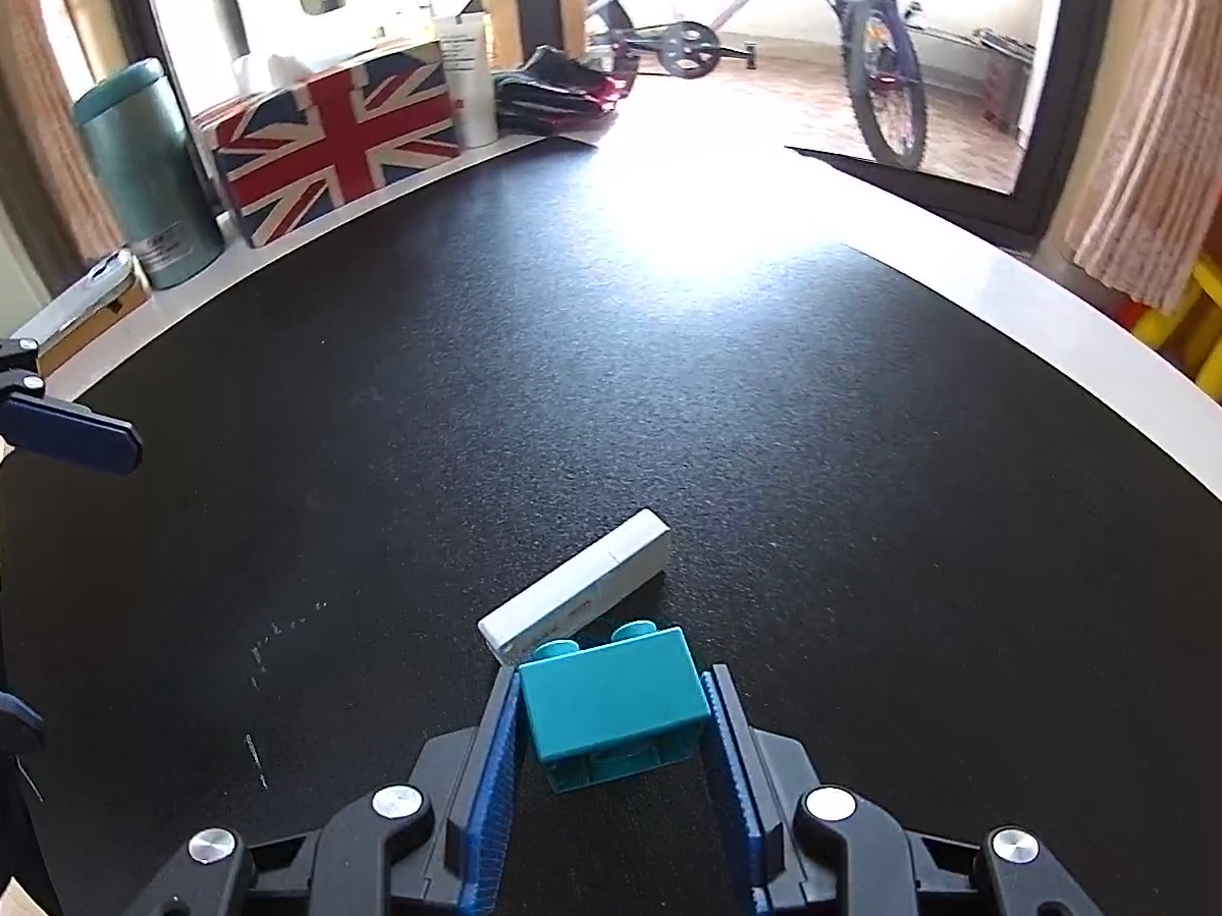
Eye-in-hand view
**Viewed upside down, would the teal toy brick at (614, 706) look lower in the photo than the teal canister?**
No

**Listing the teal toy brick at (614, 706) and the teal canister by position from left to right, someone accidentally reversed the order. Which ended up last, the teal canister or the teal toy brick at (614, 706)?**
The teal canister

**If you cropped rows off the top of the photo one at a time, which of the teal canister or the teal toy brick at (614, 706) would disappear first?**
The teal canister

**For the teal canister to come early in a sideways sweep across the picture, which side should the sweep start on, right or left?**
Left

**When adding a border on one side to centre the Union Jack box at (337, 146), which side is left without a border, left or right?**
Right

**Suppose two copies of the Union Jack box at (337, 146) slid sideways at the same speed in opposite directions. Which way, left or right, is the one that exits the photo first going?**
Left

